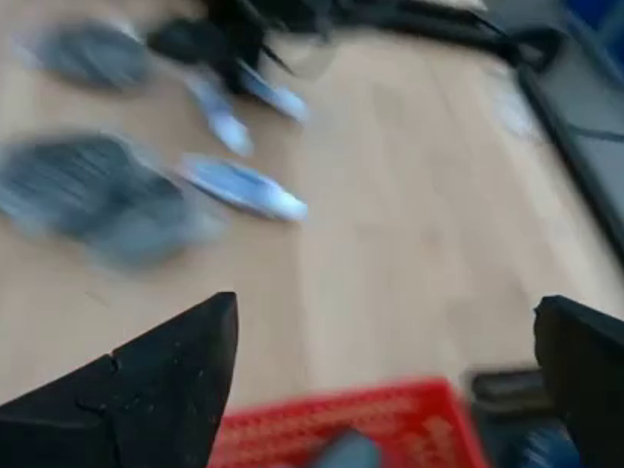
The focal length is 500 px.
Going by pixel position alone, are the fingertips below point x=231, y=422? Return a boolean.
False.
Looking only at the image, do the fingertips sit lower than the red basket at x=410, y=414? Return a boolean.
False.
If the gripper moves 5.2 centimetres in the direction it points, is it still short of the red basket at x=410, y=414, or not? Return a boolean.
True
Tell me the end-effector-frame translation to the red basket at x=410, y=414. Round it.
3 centimetres to the right, 13 centimetres down, 12 centimetres forward.
